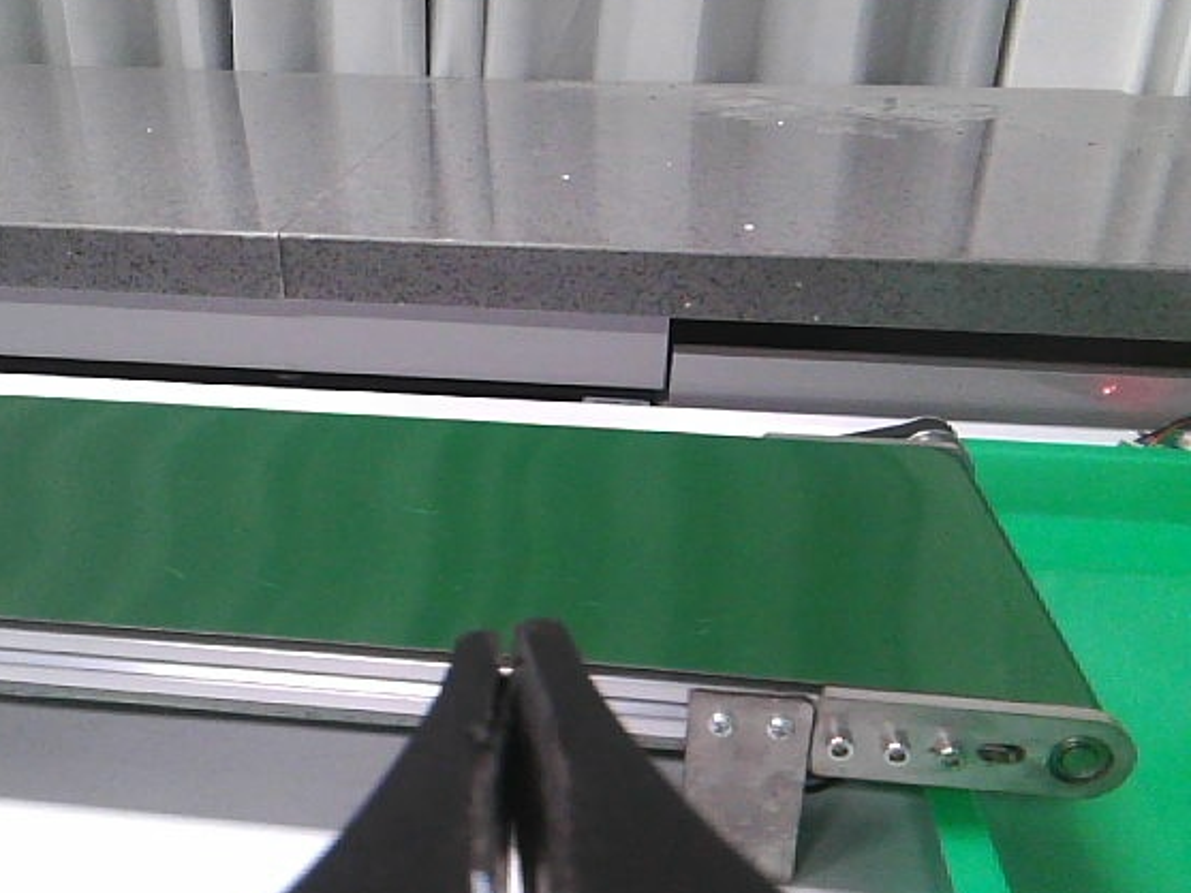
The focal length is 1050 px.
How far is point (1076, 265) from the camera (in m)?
0.552
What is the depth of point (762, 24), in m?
1.076
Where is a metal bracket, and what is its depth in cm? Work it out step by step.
Position in the image: (747, 735)
Endpoints: (685, 780), (802, 789)
Span in the image = √((802 − 685)² + (789 − 780)²) = 117 px
Real span ≈ 3.3 cm
Distance = focal length × real span / span in the image = 1050 × 3.3 / 117 = 29.6 cm
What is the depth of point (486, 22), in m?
1.109
